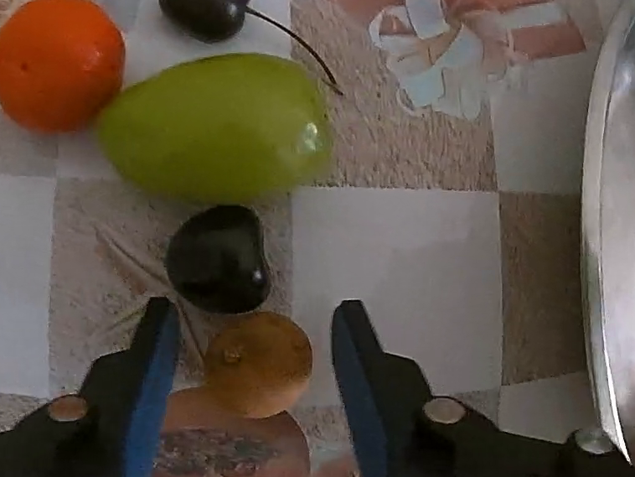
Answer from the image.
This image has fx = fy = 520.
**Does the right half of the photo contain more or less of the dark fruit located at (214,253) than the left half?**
less

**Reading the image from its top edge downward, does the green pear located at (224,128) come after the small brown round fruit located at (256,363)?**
no

